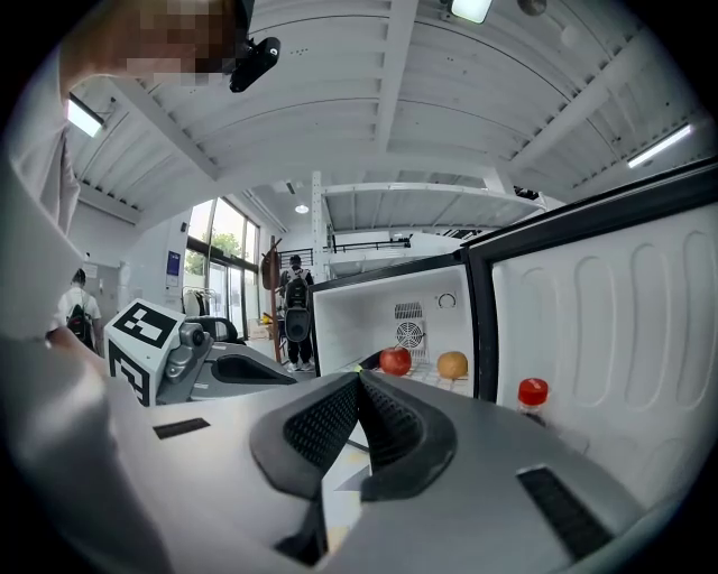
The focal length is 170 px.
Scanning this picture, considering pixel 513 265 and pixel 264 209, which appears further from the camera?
pixel 264 209

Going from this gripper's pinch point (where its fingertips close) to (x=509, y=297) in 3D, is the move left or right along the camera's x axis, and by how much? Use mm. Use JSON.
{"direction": "right", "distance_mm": 172}

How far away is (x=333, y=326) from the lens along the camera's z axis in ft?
1.619

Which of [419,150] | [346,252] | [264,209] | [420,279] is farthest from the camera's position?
[264,209]

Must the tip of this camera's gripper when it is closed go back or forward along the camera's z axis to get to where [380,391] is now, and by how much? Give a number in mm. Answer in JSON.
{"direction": "back", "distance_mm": 24}

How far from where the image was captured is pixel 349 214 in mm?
1184

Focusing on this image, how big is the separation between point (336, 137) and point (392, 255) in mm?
1529

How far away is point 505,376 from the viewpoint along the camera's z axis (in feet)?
0.482

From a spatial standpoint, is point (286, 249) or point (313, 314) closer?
point (313, 314)

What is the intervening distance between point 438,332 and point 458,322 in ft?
0.209

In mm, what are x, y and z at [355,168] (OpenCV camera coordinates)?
(-51, -1274, 1589)

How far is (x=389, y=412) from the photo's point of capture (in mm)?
75

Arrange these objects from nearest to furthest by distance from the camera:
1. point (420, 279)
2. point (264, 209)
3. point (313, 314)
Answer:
1. point (420, 279)
2. point (313, 314)
3. point (264, 209)

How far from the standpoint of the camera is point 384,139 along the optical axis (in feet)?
4.220

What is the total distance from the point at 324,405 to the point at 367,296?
1.571 feet

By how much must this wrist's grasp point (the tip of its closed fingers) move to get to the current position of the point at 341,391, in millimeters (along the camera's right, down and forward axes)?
(-3, 4, -22)

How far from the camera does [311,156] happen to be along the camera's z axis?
58.22 inches

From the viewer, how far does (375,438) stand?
0.082m

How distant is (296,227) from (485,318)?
7.505 metres

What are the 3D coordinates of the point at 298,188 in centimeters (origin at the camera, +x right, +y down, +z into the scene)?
(-182.9, -299.4, 452.4)

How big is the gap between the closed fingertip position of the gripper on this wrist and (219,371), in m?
0.150

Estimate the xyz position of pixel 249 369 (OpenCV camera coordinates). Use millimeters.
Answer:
(-132, 97, 171)

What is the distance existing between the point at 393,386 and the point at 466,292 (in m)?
0.228

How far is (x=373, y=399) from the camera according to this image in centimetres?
8.8

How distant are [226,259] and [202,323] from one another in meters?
4.682

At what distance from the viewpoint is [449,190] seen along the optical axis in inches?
35.45

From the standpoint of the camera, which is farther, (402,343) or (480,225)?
(480,225)
